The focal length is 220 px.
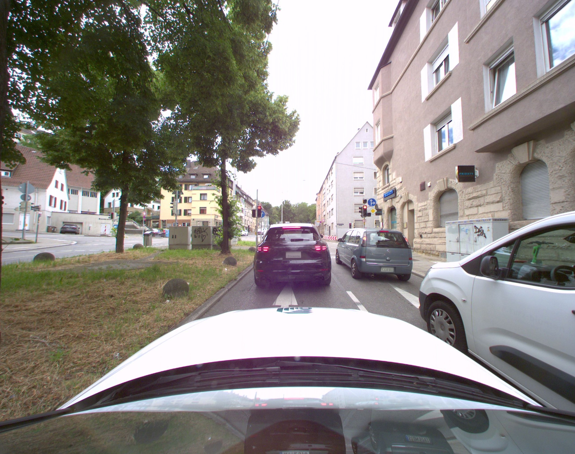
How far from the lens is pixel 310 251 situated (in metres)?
5.00

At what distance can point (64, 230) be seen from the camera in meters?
30.5

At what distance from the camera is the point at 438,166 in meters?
10.3

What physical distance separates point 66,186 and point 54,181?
522 centimetres

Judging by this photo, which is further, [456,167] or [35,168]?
[35,168]

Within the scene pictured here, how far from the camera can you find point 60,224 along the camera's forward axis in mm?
33435

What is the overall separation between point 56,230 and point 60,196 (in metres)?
6.46

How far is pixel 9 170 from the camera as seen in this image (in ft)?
8.26

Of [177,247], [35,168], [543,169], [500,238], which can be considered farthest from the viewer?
[35,168]

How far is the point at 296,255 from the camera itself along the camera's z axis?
4.97 m

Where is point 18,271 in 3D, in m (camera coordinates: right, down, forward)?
(-6.75, 1.13, 5.32)

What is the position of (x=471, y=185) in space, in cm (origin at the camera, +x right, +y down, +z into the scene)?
(696, -154, 832)

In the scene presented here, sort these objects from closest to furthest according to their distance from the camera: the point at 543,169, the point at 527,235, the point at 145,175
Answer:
1. the point at 527,235
2. the point at 543,169
3. the point at 145,175

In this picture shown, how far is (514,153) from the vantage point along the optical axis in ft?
21.5

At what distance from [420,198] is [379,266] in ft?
25.3

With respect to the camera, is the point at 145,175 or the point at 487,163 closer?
the point at 487,163

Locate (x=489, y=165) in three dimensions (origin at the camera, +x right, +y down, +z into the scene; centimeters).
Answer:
(693, -206, 752)

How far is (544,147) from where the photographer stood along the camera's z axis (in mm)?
5884

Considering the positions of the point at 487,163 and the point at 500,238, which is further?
the point at 487,163

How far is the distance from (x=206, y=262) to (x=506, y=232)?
7949mm

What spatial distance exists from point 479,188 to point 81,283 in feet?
39.7

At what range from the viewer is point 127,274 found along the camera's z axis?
17.3 ft

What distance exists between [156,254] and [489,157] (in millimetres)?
14458
